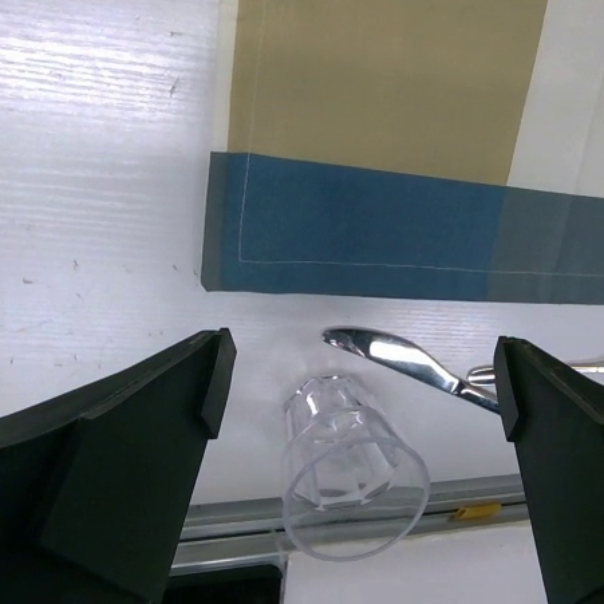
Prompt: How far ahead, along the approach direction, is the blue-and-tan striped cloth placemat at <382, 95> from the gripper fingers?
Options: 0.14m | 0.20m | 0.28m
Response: 0.20m

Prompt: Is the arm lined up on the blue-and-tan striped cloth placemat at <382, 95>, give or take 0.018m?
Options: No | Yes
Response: No

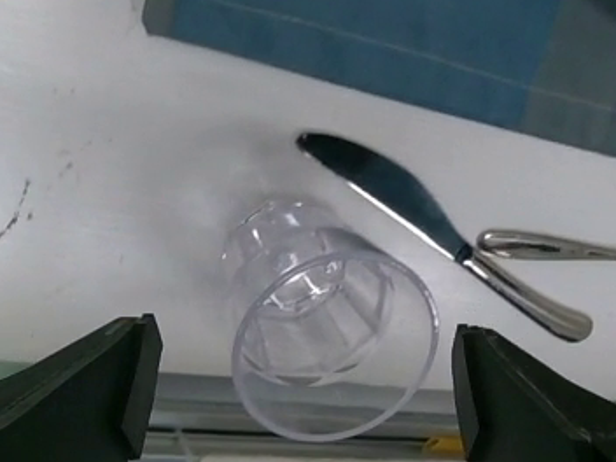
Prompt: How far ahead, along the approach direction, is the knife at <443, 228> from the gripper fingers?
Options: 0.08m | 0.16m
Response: 0.16m

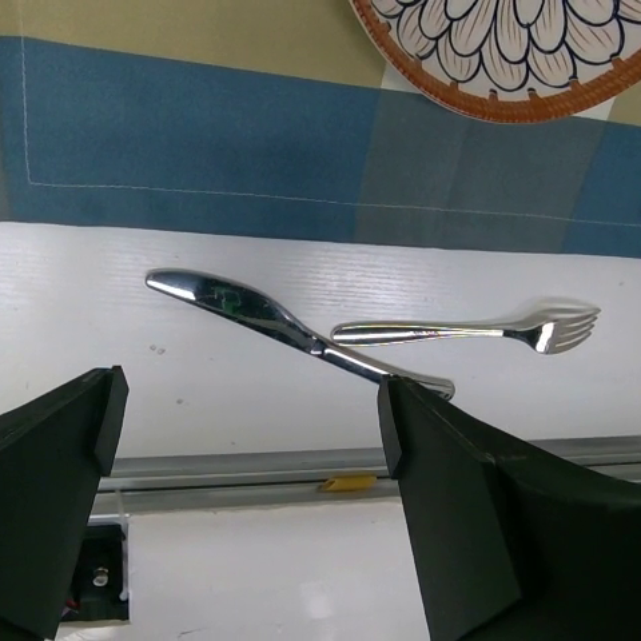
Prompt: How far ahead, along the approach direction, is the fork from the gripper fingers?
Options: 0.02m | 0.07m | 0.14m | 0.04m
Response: 0.14m

